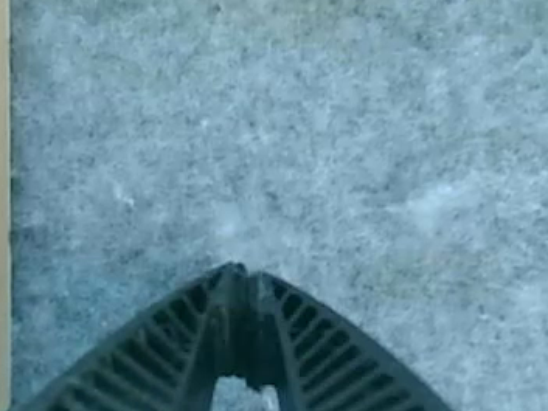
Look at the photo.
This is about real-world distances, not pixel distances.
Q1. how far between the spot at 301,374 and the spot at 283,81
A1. 7.5 centimeters.

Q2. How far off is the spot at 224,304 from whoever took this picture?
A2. 11.5 centimeters.

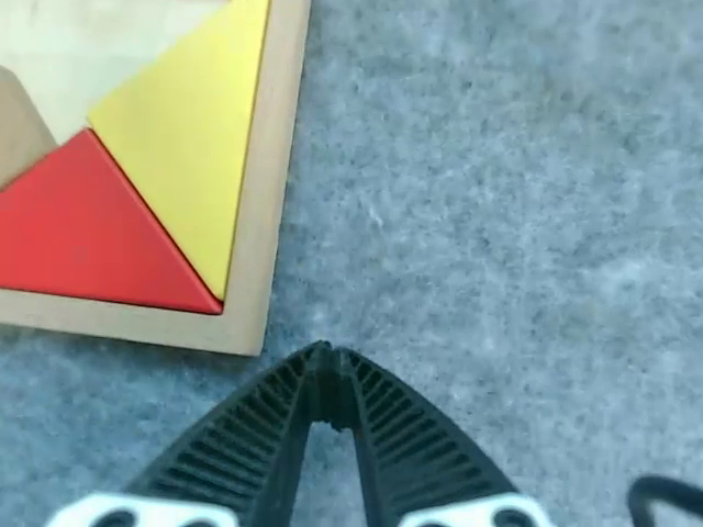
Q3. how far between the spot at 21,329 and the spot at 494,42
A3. 16.1 centimeters.

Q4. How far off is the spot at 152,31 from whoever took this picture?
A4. 15.3 centimeters.

